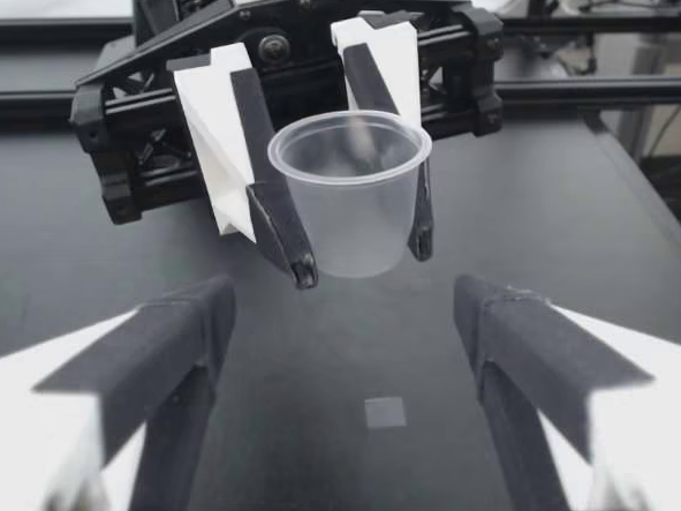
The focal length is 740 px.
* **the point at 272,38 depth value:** 9.3 inches
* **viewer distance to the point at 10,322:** 15.8 inches
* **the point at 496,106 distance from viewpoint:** 10.0 inches
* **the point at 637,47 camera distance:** 28.9 inches
